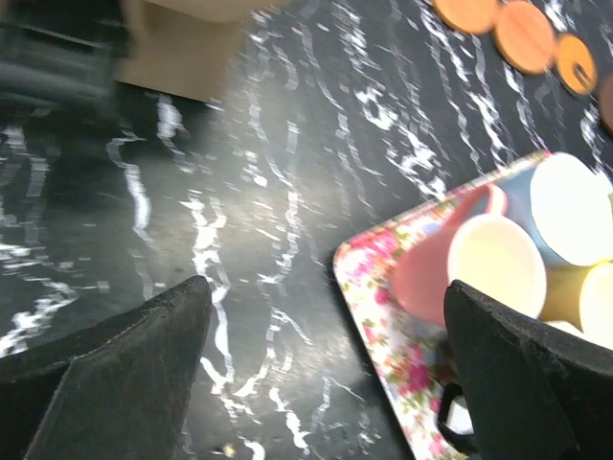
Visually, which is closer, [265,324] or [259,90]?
[265,324]

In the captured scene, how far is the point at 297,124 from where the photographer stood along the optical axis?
1.191ft

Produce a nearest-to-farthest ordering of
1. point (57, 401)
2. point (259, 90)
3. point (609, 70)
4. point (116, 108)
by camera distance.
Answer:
1. point (57, 401)
2. point (116, 108)
3. point (259, 90)
4. point (609, 70)

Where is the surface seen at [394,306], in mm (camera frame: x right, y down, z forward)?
(78, 67, 362)

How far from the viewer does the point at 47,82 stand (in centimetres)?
16.8

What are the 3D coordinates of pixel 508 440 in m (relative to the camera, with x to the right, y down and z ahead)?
(0.047, 0.049, 0.092)

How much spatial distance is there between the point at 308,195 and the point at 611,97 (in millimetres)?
435

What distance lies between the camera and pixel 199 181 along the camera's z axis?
33.0cm

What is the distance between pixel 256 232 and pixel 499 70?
33.3 centimetres

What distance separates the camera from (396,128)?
1.295 ft

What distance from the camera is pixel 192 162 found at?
33.0cm

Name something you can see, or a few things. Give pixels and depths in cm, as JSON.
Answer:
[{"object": "rectangular floral tray", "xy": [380, 326], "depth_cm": 35.6}]

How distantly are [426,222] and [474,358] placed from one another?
284 mm

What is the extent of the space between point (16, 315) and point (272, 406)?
0.613ft

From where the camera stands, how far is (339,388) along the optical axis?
339 mm

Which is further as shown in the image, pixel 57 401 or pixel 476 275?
pixel 476 275

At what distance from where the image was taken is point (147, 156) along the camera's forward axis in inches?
12.61

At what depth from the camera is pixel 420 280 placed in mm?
301
